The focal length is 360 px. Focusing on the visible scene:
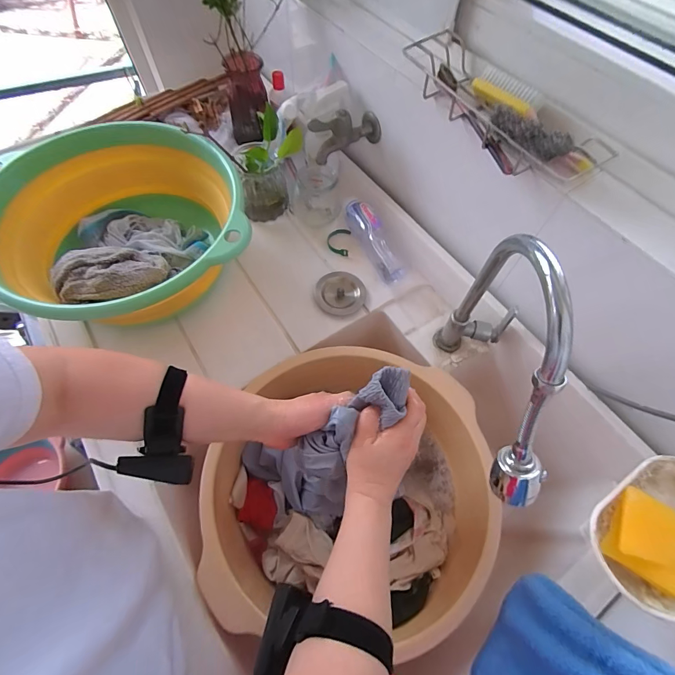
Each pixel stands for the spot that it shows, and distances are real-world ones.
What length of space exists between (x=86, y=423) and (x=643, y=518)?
506mm

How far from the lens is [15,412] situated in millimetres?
277

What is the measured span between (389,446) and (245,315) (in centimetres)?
35.0

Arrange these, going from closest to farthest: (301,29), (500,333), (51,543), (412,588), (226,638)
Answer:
(51,543) → (226,638) → (412,588) → (500,333) → (301,29)

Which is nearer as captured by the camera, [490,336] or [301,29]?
[490,336]

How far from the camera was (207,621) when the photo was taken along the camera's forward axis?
0.415m

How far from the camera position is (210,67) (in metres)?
1.035

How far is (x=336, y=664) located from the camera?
0.260m

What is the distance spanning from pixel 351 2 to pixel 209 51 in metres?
0.552

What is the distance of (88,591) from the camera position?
291 millimetres

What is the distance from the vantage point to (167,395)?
36.8cm

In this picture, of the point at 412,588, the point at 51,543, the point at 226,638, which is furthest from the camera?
the point at 412,588

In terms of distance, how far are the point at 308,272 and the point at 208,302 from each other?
0.184 meters

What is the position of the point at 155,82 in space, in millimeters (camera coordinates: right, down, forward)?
(-548, -766, 1097)

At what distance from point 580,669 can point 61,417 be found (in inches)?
19.52

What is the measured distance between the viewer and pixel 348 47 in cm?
60.1

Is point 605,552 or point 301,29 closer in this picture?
point 605,552

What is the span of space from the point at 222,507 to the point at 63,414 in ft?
0.808

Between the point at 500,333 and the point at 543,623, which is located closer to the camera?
the point at 543,623

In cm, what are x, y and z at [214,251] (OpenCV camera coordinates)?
(-16.1, -11.2, 47.8)

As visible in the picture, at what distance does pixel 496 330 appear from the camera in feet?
1.780

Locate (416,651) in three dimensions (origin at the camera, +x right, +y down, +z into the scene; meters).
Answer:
(0.085, 0.339, 0.394)

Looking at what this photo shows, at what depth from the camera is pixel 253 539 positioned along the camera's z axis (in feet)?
1.744
